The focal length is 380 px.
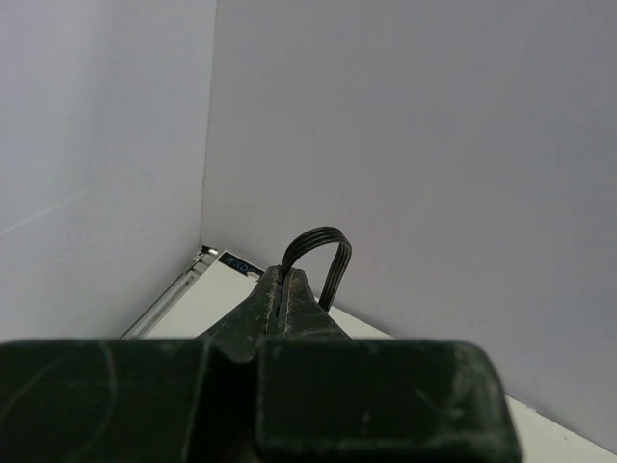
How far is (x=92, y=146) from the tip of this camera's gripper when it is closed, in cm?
38.0

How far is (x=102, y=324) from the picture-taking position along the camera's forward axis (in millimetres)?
619

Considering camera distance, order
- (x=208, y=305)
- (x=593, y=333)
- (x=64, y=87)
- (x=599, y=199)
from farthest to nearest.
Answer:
1. (x=208, y=305)
2. (x=593, y=333)
3. (x=599, y=199)
4. (x=64, y=87)

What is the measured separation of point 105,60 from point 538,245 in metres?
0.611

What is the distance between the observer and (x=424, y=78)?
0.491 metres

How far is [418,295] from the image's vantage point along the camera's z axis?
2.322 ft

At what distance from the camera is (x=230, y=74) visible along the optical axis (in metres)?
0.593

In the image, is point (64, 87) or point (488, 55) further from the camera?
point (488, 55)

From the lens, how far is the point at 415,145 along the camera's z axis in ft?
1.788

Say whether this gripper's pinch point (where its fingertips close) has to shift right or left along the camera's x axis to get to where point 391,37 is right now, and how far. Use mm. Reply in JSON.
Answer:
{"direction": "right", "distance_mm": 120}

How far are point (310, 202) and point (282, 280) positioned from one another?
55.9cm

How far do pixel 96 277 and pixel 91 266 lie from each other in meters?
0.030

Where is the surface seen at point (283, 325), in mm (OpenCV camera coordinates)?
(-4, 21, 89)

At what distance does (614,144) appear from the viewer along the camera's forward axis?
0.447m

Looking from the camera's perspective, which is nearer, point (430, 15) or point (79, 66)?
point (79, 66)

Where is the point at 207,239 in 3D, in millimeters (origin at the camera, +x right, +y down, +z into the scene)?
(-215, 11, 869)

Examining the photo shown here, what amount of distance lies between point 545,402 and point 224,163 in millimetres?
771

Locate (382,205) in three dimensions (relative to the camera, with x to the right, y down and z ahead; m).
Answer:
(0.134, -0.048, 0.628)

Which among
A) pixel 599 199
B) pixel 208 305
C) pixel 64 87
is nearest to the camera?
pixel 64 87

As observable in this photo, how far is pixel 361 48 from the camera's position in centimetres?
50.0

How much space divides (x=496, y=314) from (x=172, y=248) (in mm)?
610

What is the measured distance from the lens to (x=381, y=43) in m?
0.488

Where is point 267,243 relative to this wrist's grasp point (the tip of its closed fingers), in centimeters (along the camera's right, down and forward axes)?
(-6.5, 0.1, 64.5)

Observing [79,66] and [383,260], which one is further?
[383,260]

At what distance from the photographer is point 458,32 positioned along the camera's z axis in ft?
1.470

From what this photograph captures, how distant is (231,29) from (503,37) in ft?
1.184

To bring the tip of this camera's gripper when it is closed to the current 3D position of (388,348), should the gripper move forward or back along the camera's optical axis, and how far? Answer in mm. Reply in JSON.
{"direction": "back", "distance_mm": 115}
